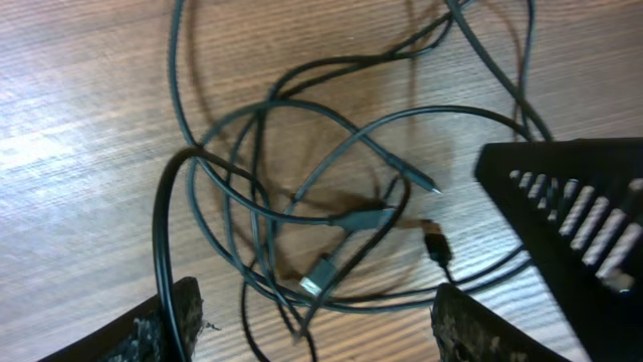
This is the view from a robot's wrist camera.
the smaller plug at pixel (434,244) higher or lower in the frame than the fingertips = higher
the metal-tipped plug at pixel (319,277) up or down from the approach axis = down
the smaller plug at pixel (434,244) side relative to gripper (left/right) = right
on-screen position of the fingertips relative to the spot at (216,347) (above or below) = above
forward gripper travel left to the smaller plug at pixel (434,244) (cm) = 10.6
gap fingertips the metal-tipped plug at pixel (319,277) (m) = 0.115
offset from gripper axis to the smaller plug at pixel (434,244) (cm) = right 7.5 and down 6.1
